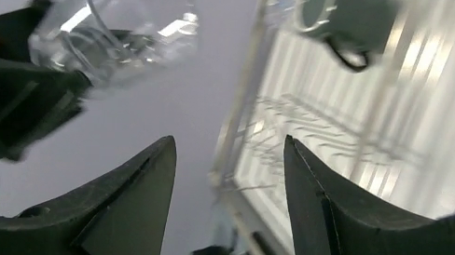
If the dish rack at pixel (427, 129) were shoved to the right across the picture, would it head toward the middle or the edge? -> The edge.
To tow the dark mug toward the nearer side edge of the picture, do you pull it right? -> Yes.
Which side edge of the image is the dark mug not close to, left or right? -> Left.
